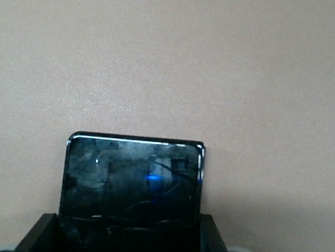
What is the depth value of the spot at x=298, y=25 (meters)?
The camera is 0.168 meters from the spot at x=298, y=25.
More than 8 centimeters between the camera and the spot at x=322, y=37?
Yes
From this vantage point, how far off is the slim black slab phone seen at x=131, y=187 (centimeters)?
Depth: 14.2 centimeters.
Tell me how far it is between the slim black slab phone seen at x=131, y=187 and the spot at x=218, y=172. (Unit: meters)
It's about 0.049 meters.
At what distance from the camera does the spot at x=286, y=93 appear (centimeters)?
Estimated at 16.4 centimeters.
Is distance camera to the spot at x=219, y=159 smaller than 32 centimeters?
Yes
